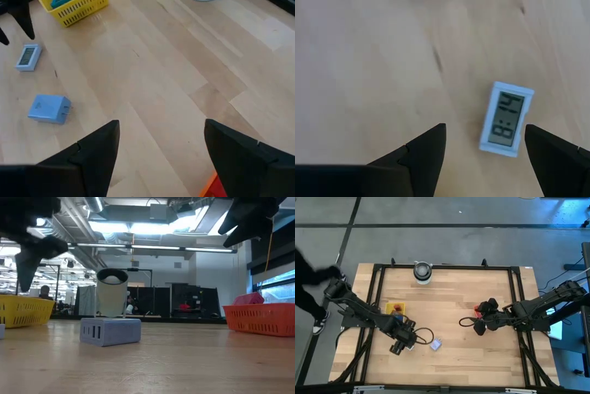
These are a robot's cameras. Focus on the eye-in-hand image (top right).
fingertip approach distance the grey number display @ (506, 118) (inches) = 2.1
side shift to align with the grey number display @ (506, 118) (inches; use signs: + is right) = 1.0
